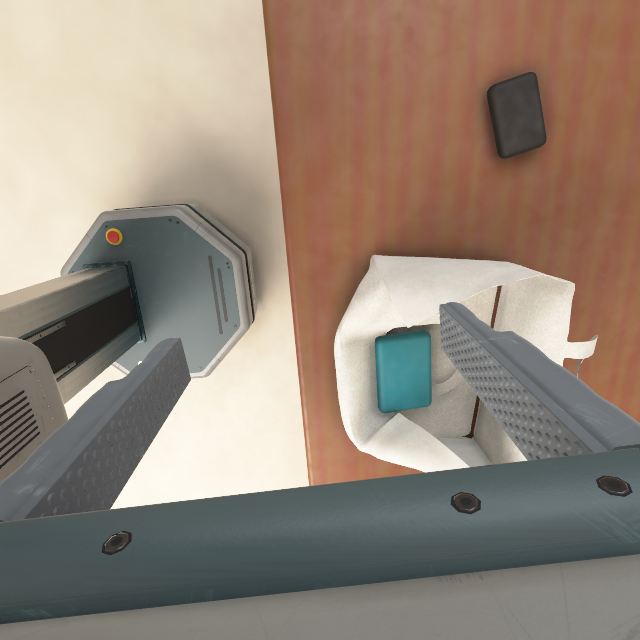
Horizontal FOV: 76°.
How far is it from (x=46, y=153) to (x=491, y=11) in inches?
54.64

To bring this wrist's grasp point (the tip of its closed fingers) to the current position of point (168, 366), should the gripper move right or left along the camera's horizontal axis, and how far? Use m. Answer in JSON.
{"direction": "left", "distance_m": 0.065}

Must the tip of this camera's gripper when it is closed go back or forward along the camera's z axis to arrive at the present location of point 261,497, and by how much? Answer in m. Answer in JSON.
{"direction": "back", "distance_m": 0.133}

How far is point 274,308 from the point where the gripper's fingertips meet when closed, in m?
1.353

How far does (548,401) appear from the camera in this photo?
111mm

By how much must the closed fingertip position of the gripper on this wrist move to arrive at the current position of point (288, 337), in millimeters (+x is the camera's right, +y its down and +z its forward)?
(-117, 56, 1375)

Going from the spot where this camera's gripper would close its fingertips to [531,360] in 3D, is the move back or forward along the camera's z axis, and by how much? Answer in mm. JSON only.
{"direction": "back", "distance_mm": 74}

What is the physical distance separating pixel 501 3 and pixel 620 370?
720 millimetres

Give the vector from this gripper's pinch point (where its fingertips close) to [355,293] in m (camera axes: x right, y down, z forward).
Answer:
(0.067, -0.058, 0.520)

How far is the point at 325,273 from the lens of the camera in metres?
0.771

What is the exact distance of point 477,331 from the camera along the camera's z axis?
16.3 cm

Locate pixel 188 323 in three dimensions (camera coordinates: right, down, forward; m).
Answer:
(-0.411, 0.011, 1.285)

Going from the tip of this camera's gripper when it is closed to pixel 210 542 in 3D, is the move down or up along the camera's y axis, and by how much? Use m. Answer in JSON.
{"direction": "down", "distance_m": 0.025}

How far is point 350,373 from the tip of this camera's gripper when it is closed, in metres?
0.564

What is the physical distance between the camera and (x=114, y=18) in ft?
4.176

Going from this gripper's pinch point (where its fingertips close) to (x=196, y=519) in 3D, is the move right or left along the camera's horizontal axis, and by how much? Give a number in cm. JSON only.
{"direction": "left", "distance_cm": 1.8}

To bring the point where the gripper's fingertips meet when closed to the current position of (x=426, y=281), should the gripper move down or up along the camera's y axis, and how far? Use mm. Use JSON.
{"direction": "up", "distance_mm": 71}

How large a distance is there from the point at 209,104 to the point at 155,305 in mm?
683

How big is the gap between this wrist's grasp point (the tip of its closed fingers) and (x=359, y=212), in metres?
0.577

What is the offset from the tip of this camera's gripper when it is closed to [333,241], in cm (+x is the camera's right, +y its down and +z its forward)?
(2.9, -15.6, 54.7)
